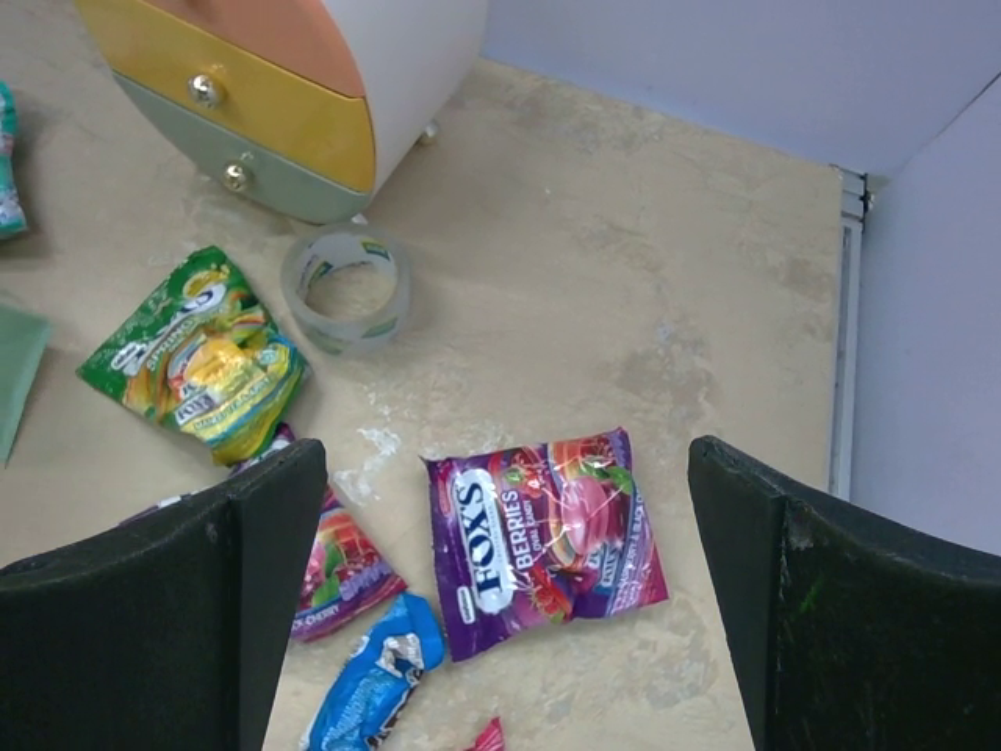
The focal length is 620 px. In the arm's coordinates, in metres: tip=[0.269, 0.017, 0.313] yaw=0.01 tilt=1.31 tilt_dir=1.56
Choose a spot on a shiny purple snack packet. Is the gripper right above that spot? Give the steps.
Shiny purple snack packet: pixel (546, 531)
Spot straight below the gripper: (464, 581)
Offset right in the image: about 0.052 m
Offset up in the image: about 0.029 m
Image right, in the arm's axes = (cos(yaw), sin(yaw)) = (cos(0.01), sin(0.01)) = (1.000, 0.010)
Image up, in the arm's axes = (-sin(yaw), cos(yaw)) = (-0.010, 1.000)
Move = offset right * image right + offset up * image up = 0.052 * (1.000, 0.010) + 0.029 * (-0.010, 1.000) = (0.052, 0.030) m
New position = tip + move = (0.269, 0.017) + (0.052, 0.030) = (0.321, 0.047) m
Distance to move = sqrt(0.052^2 + 0.030^2) = 0.060 m
Lined up (within 0.02 m)? 0.060 >= 0.02, so no
